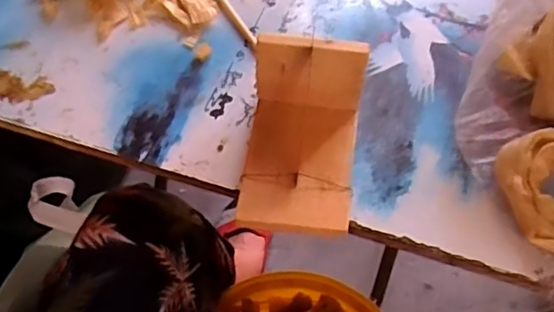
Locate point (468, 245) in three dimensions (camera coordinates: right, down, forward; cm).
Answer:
(12.7, 5.9, 38.0)

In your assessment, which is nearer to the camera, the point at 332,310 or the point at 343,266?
the point at 332,310

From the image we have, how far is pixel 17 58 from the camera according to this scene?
0.453m

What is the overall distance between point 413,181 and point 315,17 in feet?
0.541

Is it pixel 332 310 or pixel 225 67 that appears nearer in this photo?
pixel 225 67

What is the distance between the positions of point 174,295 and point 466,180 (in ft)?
0.729

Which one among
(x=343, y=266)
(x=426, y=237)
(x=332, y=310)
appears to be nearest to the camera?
(x=426, y=237)

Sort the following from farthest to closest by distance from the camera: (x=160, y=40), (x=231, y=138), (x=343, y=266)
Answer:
1. (x=343, y=266)
2. (x=160, y=40)
3. (x=231, y=138)

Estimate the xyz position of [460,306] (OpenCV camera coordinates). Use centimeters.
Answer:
(26.9, 22.0, 83.7)

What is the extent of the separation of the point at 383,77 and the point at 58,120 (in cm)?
24.4

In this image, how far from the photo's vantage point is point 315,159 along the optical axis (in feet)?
1.305

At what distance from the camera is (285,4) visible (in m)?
0.489

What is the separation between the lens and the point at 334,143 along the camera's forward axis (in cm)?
40.6

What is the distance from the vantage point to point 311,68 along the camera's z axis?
393mm

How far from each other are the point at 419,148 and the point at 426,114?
31 millimetres

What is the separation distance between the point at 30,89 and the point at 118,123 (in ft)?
0.246

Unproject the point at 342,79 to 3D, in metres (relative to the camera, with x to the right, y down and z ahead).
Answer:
(0.045, -0.052, 0.399)

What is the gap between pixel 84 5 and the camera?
1.579 ft

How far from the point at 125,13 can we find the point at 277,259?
0.508 m

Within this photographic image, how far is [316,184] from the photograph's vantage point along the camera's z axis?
1.272 feet

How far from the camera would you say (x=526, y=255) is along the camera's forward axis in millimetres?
375

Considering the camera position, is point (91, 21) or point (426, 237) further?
point (91, 21)

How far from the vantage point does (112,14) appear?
47.8cm
